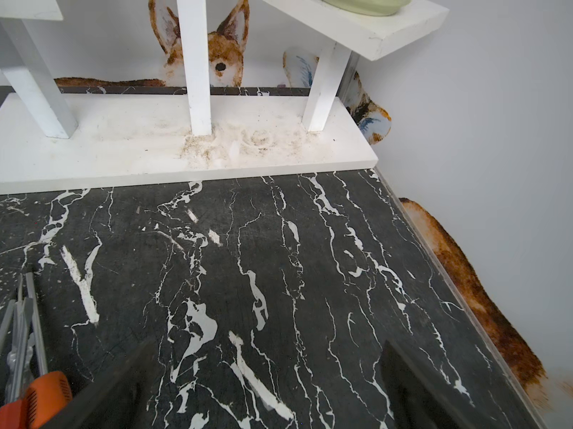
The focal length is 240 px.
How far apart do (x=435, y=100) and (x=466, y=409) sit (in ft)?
1.141

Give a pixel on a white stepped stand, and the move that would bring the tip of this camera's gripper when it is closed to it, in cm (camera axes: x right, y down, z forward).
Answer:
(158, 148), offset (-14.6, -12.4, 18.2)

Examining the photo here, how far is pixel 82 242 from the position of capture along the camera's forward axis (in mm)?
213

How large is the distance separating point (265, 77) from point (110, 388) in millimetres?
474

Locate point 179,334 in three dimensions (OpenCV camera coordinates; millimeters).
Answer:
(-87, 91, 189)

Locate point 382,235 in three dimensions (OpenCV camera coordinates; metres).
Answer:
(0.110, 0.023, 0.289)

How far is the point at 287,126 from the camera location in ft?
1.139

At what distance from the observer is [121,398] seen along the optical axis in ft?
0.226

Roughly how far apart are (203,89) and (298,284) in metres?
0.218

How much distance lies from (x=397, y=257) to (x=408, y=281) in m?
0.026

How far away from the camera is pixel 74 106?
0.288 meters

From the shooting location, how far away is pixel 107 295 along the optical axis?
193 mm

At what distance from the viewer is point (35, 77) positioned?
0.211 meters

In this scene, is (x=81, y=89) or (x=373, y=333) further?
(x=81, y=89)

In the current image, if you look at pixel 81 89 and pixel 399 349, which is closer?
pixel 399 349

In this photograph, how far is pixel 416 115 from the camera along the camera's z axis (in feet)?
1.152

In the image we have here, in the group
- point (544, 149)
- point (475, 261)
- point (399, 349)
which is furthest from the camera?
point (475, 261)

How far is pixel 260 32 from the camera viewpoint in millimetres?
391
